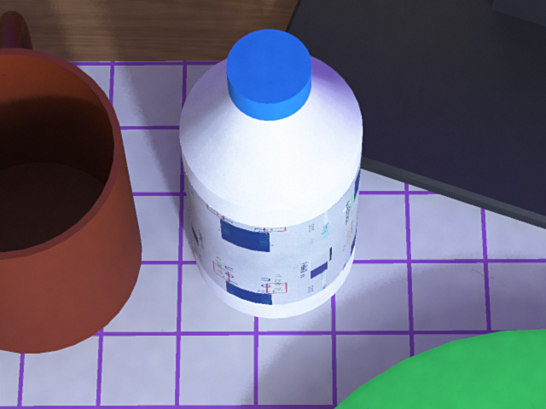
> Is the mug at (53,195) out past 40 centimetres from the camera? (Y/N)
Y
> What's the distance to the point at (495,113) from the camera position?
81.1 centimetres.
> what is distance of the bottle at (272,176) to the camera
Close to 68.0 centimetres.
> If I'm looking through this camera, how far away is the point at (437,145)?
Its depth is about 80.5 centimetres.
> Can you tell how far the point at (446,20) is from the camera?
Approximately 83.2 centimetres.
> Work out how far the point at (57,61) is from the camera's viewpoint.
Roughly 72.5 centimetres.
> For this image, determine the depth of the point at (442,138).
About 80.7 centimetres from the camera.
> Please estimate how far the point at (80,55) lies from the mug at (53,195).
It's about 7.2 centimetres.
